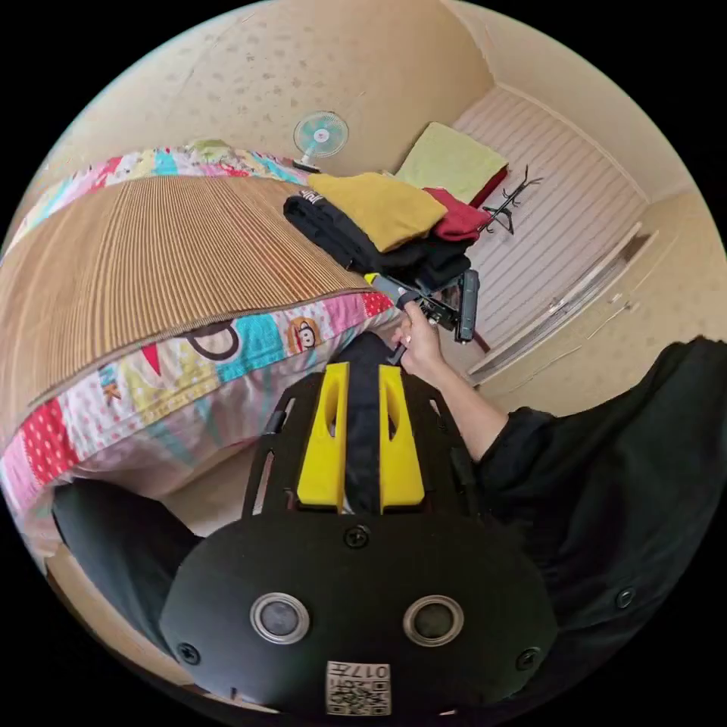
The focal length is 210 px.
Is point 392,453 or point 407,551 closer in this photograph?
point 407,551

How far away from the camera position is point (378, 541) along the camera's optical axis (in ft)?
0.147

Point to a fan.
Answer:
(320, 136)

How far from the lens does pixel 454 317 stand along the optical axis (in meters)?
0.442

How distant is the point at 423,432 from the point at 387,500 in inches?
1.26

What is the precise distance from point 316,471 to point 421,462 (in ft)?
0.122

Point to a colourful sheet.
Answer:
(227, 356)

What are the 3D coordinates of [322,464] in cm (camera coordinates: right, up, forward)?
(-1.6, -3.3, 6.9)

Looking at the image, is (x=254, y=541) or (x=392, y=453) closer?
(x=254, y=541)

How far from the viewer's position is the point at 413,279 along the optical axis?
485mm

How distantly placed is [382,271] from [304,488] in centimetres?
39.7

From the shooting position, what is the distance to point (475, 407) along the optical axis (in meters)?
0.306

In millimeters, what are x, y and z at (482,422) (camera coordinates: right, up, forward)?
(169, -77, 289)

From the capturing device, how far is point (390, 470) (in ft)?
0.229

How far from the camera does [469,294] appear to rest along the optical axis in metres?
0.480

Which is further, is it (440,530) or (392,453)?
(392,453)

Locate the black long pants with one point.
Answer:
(363, 424)

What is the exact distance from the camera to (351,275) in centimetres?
39.2

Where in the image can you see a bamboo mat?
[151, 257]

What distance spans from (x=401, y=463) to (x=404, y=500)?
1.4 centimetres

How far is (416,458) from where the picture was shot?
74 mm
